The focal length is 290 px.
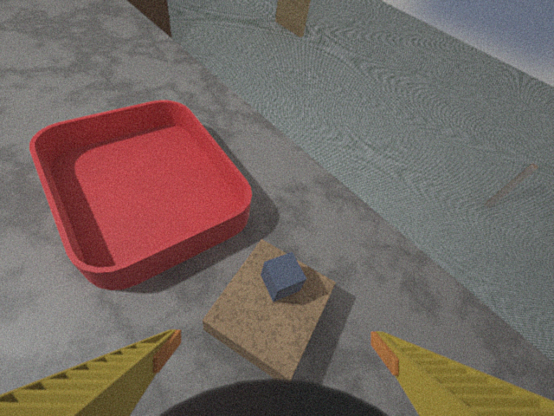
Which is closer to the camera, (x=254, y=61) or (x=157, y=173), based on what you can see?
(x=157, y=173)

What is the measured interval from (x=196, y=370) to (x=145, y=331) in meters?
0.07

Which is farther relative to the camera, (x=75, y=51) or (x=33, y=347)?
(x=75, y=51)

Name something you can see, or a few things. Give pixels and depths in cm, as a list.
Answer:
- block (282, 276): 29.3 cm
- box (266, 320): 29.7 cm
- tray (138, 191): 41.2 cm

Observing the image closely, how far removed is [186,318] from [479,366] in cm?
34.8

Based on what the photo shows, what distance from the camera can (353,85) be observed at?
260.7cm

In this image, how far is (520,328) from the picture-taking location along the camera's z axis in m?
1.43

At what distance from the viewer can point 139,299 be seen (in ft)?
1.07

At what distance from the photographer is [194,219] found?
0.40 metres

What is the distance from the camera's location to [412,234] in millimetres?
1677

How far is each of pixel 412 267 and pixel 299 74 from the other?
8.245 ft

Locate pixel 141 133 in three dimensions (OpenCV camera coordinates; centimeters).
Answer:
(-22.6, -12.5, 48.2)

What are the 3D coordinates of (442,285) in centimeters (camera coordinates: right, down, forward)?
(23.0, 10.7, 40.1)

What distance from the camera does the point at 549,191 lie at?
212.7 centimetres

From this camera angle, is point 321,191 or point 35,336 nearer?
point 35,336

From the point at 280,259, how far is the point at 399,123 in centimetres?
239.4

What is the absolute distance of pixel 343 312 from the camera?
1.168 ft

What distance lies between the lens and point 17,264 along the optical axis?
1.080 ft
